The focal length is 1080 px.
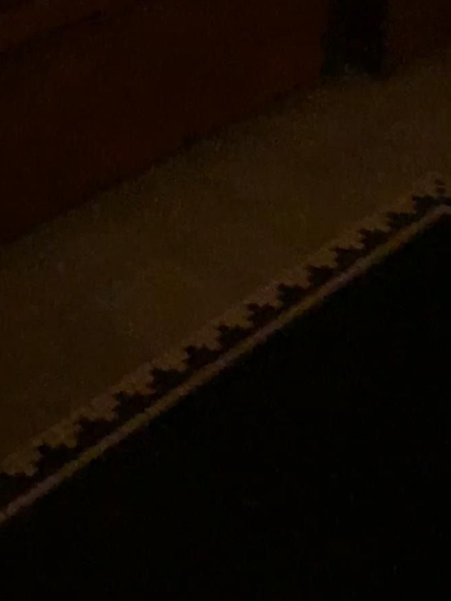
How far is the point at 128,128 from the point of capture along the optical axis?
2.19 meters

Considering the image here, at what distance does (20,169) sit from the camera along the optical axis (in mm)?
2047

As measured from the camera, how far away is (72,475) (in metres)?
1.76

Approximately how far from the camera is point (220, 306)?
2.03 meters

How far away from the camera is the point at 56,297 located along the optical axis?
2039mm

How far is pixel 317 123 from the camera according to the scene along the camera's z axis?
246cm
